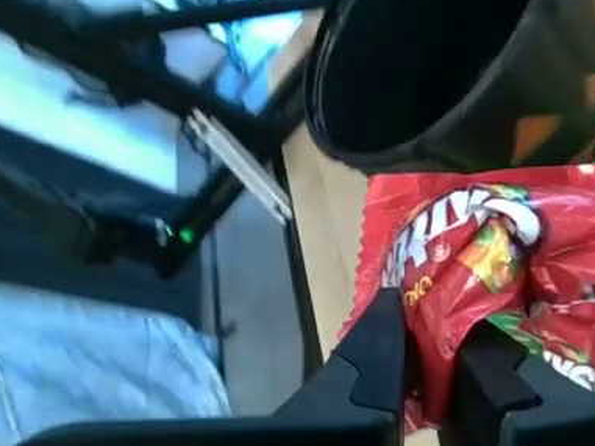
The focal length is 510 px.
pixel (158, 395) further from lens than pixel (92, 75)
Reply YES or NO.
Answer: YES
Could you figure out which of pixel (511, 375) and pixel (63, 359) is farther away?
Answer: pixel (63, 359)
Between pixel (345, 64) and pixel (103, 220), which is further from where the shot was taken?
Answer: pixel (103, 220)
